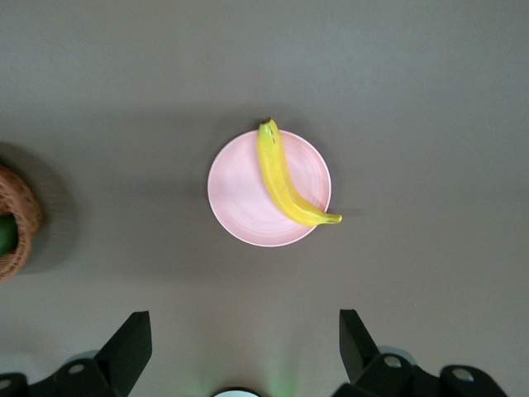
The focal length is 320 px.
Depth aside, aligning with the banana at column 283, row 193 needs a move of 41 millimeters to the right and 30 millimeters up.
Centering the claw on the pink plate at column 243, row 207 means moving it 25 millimeters to the left and 4 millimeters up.
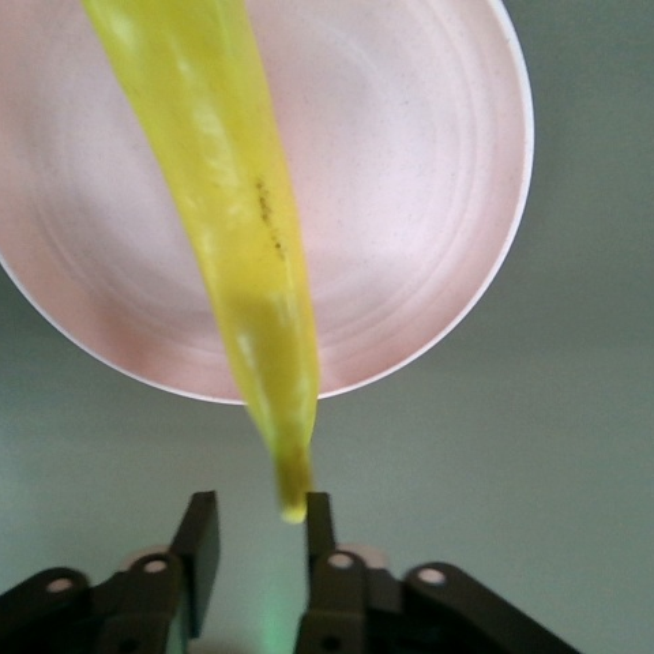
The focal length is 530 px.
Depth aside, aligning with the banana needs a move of 19 millimeters to the left and 136 millimeters up.
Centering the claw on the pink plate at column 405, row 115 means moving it 50 millimeters to the right and 132 millimeters up.
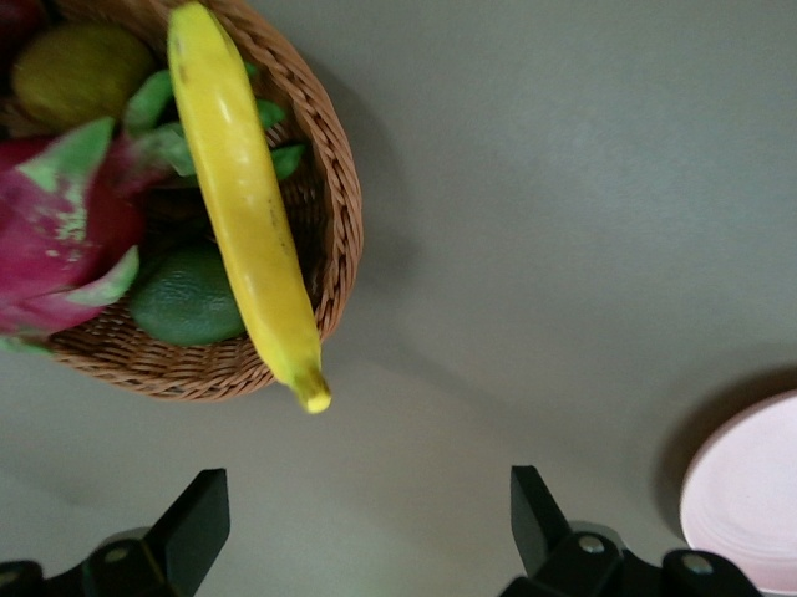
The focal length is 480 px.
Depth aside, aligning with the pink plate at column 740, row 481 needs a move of 278 millimeters to the right and 106 millimeters down.
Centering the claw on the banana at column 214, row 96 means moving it 73 millimeters to the left and 145 millimeters up.
